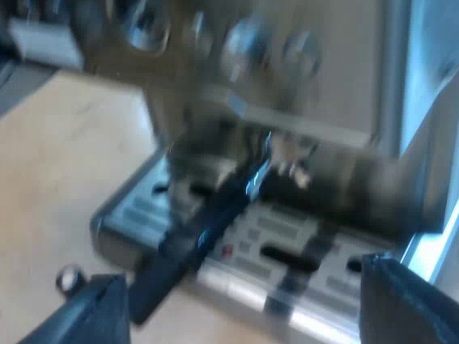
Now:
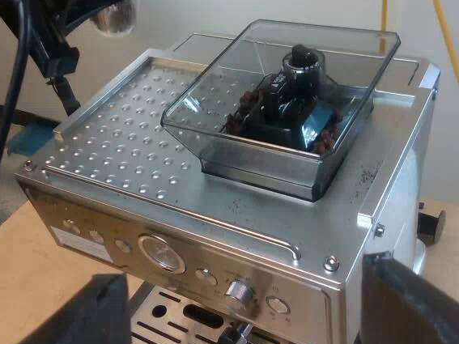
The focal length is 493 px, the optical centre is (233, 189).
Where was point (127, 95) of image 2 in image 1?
out of view
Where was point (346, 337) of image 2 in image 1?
[406, 100]
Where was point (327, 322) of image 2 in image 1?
[378, 63]
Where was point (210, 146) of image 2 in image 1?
out of view
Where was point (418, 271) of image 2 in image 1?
out of view
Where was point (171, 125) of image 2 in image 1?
out of view
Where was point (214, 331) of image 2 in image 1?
hidden
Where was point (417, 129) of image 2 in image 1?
out of view
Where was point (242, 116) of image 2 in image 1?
out of view
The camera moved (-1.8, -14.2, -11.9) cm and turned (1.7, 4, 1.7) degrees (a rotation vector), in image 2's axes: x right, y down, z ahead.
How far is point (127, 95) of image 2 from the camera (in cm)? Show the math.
In image 1: out of view, so can't triangulate
Depth by eye ~ 50.8 cm
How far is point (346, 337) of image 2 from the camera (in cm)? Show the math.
In image 1: (406, 100)
Lens distortion: small
Corrected for the turn = (406, 100) rotated by (-1.7, -4, -1.7) degrees = (365, 112)
Shift in y = 112 - 337 = -225 px
Pixels from centre = 112 - 189 = -77 px
Depth = (focal length * move down - pixels from centre * move ahead) / shift = (493 * (-14.2) - (-77) * (-11.9)) / (-225) = (-7000.6 - 916.3) / (-225) = -7916.9 / (-225) = 35.2 cm
